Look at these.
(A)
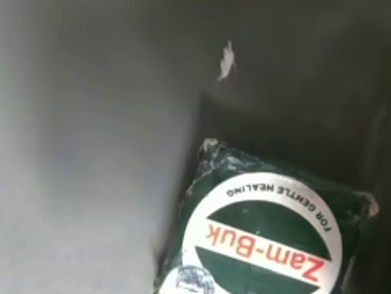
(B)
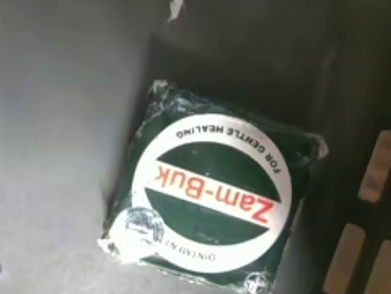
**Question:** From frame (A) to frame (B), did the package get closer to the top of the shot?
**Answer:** yes

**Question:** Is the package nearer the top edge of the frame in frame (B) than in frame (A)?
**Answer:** yes

